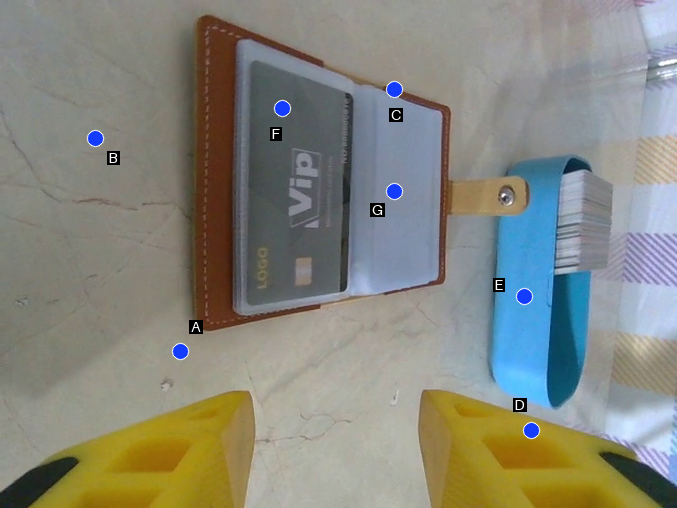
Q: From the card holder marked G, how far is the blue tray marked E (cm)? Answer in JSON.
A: {"result_cm": 15.0}
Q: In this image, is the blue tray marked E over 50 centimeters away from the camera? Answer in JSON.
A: {"result": false}
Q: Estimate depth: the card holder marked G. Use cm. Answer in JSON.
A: {"result_cm": 20.5}
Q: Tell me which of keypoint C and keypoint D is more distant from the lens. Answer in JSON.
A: {"result": "keypoint C"}
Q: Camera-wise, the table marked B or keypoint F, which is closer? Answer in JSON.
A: {"result": "table marked B"}
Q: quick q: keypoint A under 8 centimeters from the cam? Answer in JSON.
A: {"result": false}
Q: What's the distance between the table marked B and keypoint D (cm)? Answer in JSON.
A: {"result_cm": 13.1}
